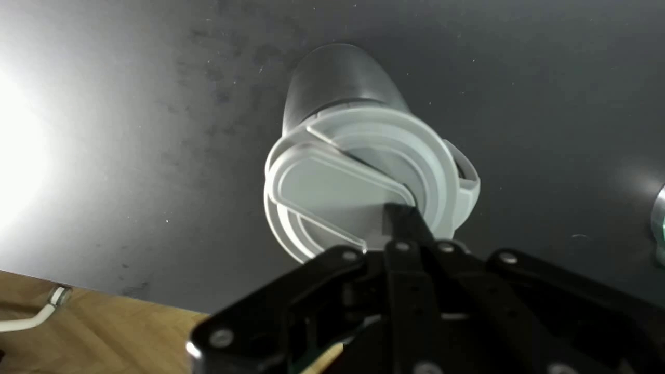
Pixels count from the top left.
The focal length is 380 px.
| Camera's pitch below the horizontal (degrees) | 64 |
